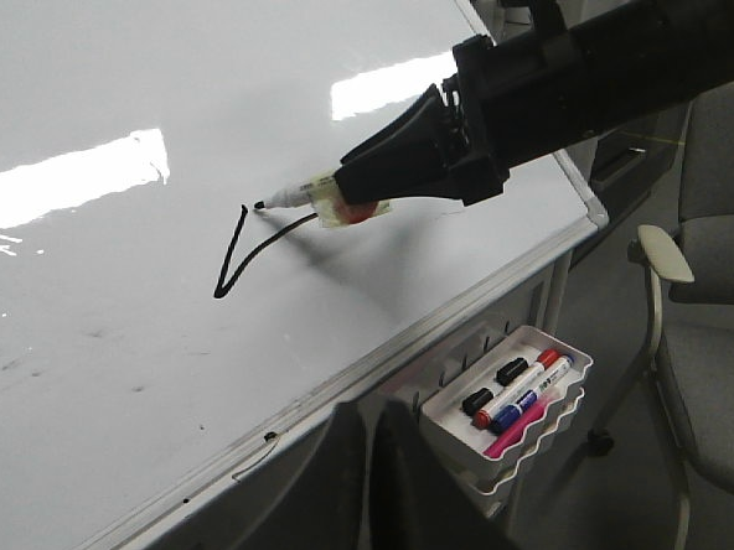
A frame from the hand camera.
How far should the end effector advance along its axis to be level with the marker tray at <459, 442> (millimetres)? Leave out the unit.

352

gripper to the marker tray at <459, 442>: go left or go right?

right

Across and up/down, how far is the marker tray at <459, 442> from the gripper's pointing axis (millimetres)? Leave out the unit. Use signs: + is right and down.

(83, 256)

